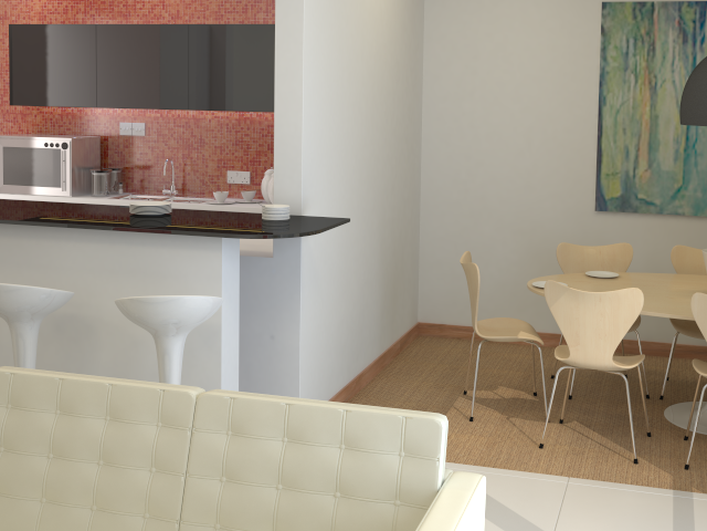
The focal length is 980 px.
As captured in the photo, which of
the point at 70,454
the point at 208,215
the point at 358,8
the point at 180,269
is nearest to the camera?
the point at 70,454

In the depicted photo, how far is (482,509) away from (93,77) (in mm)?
5836

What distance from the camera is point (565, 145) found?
703 cm

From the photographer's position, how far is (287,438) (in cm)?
301

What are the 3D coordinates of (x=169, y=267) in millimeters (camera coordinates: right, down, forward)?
(-862, 3, 4663)

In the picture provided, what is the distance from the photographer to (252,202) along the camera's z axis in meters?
7.62

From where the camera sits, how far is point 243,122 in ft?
25.6

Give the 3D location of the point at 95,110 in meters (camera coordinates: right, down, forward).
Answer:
(-2.16, -1.30, 8.20)

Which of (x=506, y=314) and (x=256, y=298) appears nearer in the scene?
(x=256, y=298)

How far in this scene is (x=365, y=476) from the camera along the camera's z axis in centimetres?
290

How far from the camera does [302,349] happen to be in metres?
5.24

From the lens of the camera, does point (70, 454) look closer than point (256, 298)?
Yes

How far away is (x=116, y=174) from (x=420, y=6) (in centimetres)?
288

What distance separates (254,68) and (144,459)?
4681 millimetres

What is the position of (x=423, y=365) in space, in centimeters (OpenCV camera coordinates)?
(48, 68, 680)

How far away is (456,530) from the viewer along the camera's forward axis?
2.58 metres

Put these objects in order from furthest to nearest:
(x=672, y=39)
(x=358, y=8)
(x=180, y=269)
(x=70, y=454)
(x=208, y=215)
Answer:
(x=672, y=39)
(x=358, y=8)
(x=208, y=215)
(x=180, y=269)
(x=70, y=454)

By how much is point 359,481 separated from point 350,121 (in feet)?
10.5

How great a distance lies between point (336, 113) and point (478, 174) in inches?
81.5

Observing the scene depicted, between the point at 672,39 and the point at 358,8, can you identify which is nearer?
the point at 358,8

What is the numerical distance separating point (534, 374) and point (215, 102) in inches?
126

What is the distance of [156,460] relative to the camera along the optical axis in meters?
3.11

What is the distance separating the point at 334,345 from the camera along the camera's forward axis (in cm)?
573
